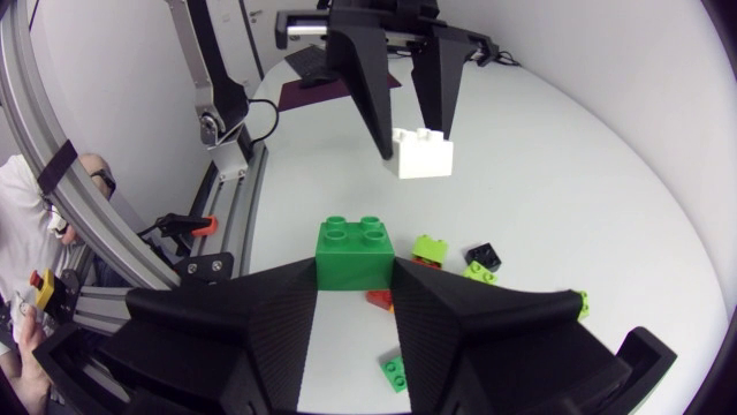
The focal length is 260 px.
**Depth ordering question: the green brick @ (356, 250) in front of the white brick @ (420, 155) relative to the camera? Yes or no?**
Yes.

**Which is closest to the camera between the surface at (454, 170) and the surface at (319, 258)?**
surface at (319, 258)

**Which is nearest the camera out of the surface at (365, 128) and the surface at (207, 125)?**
surface at (207, 125)

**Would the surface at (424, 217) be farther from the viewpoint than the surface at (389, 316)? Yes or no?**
Yes.

